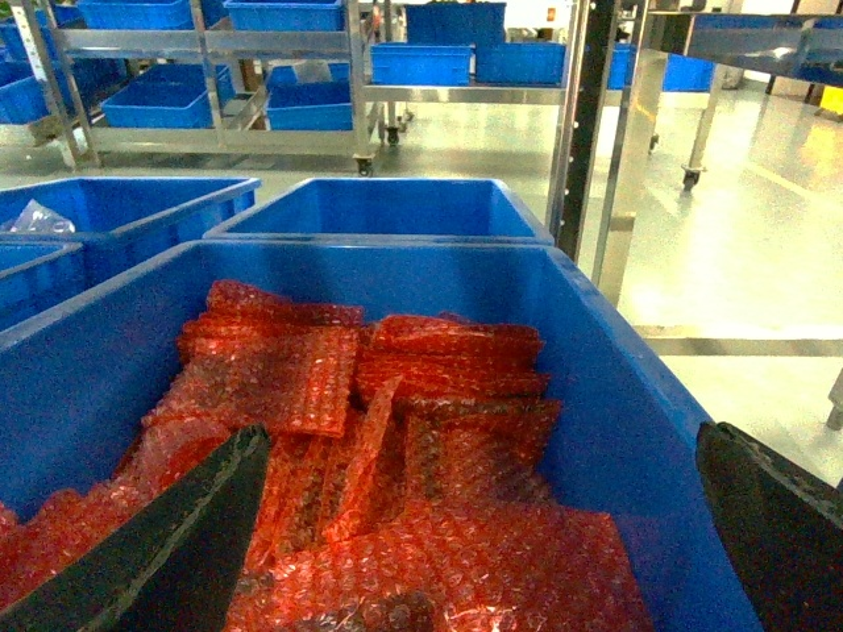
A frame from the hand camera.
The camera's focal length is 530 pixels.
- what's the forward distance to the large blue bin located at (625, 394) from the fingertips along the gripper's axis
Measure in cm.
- Along where the gripper points, the separation between its tips and the large blue bin located at (625, 394) is 14.0 cm.
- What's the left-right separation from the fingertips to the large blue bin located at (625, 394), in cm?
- Measured left/right from the fingertips, the large blue bin located at (625, 394) sits 8.7 cm right.
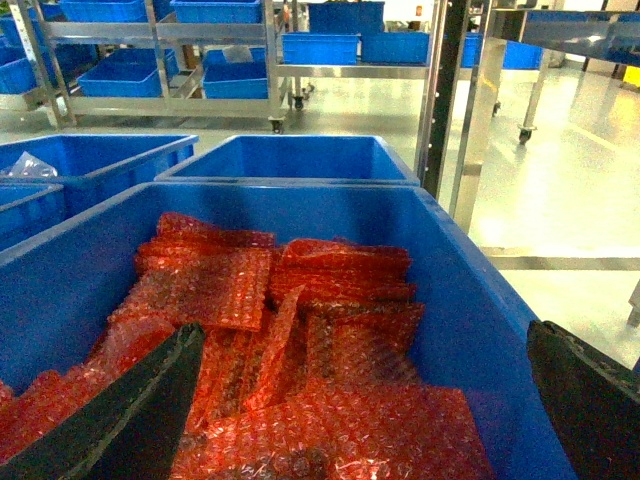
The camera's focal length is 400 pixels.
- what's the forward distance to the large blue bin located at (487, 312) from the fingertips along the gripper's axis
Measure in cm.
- Along where the gripper points, the separation between its tips and the large blue bin located at (487, 312) is 11.8 cm.
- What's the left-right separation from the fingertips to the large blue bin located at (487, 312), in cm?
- Measured left/right from the fingertips, the large blue bin located at (487, 312) sits 8.7 cm right.
